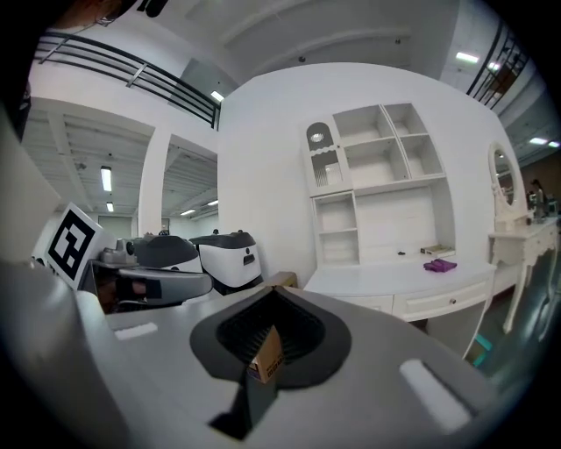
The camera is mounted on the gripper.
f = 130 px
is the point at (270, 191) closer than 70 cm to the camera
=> no
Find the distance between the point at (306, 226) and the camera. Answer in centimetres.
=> The depth is 113.8 cm.
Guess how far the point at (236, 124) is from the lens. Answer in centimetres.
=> Its depth is about 164.2 cm.
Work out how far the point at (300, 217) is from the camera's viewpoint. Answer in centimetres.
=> Its depth is about 116.6 cm.
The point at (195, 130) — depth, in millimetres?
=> About 1481 mm.
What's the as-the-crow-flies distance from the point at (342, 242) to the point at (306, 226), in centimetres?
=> About 32.9 cm.
